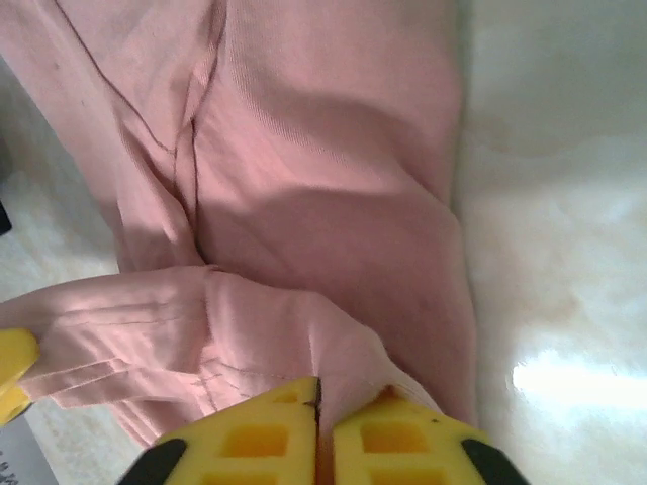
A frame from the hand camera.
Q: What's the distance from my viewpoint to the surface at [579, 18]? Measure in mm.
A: 91 millimeters
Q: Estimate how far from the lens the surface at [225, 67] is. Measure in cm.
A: 13.3 centimeters
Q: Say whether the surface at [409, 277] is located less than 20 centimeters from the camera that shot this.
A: yes
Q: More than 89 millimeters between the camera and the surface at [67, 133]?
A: yes
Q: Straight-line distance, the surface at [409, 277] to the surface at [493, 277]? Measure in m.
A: 0.026 meters
